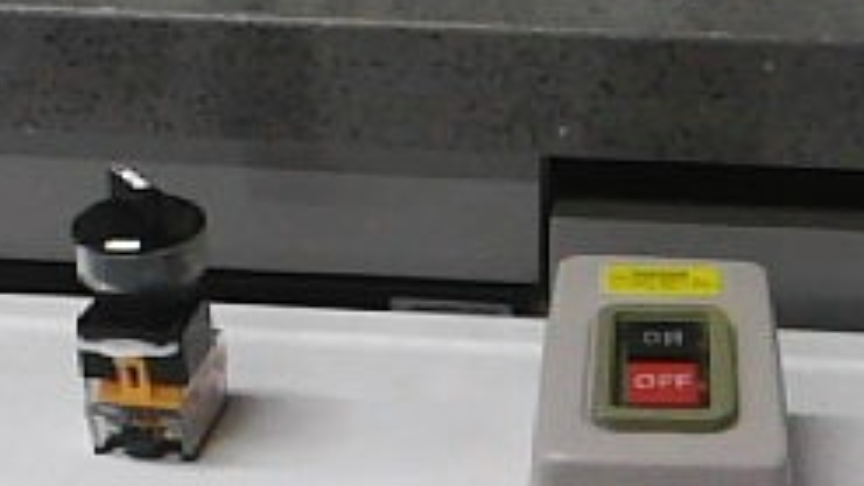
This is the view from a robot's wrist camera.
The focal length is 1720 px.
what length is the black-knobbed selector switch at 145,368
Report lengths in inches. Leave out the unit. -> 3.1
Teleop here, how wide is the black-knobbed selector switch at 145,368 so I can set the jaws (inches)? Leave out the unit. -> 1.3
So how far away from us is the black-knobbed selector switch at 145,368 in this picture (inches)? Leave out the unit. -> 17.7
